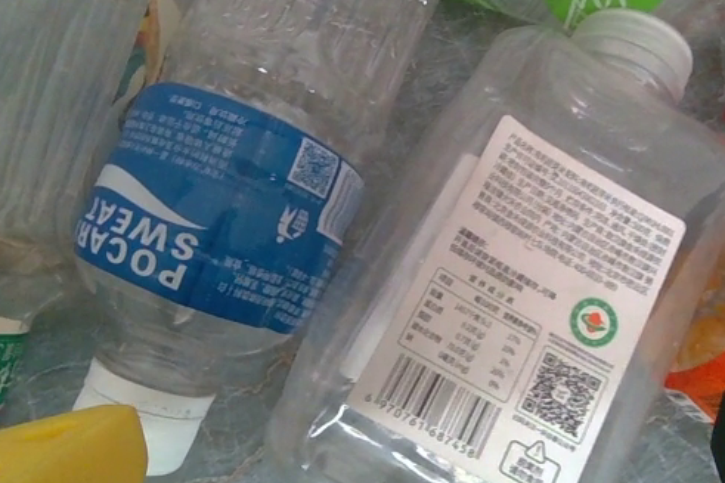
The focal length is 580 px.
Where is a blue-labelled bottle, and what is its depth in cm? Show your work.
Pixel: (222, 207)
Edge pixels: (131, 109), (351, 216)
Size in pixels = √((351 − 131)² + (216 − 109)²) = 245 px
True size ≈ 6.0 cm
Distance = focal length × true size / size in pixels = 580 × 6.0 / 245 = 14.2 cm
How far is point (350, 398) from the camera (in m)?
0.139
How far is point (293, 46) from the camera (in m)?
0.144
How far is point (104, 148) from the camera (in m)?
0.187
